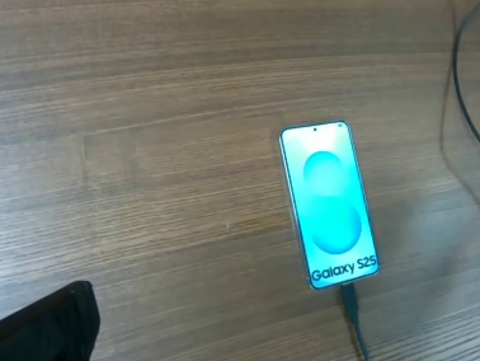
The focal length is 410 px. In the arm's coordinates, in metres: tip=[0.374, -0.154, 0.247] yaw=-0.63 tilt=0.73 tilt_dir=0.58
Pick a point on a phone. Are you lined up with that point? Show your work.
Phone: at (329, 200)
Spot straight below the gripper: (201, 263)
Error right in the image: about 0.111 m
Error up in the image: about 0.057 m
Image right, in the arm's axes = (cos(yaw), sin(yaw)) = (cos(-0.63), sin(-0.63)) = (0.808, -0.589)
Image up, in the arm's axes = (-sin(yaw), cos(yaw)) = (0.589, 0.808)
Move = error right * image right + error up * image up = 0.111 * (0.808, -0.589) + 0.057 * (0.589, 0.808) = (0.123, -0.019) m
Target = tip + move = (0.374, -0.154) + (0.123, -0.019) = (0.497, -0.173) m
Distance to move = sqrt(0.123^2 + (-0.019)^2) = 0.124 m
Lined up (within 0.02 m)? 0.124 >= 0.02, so no
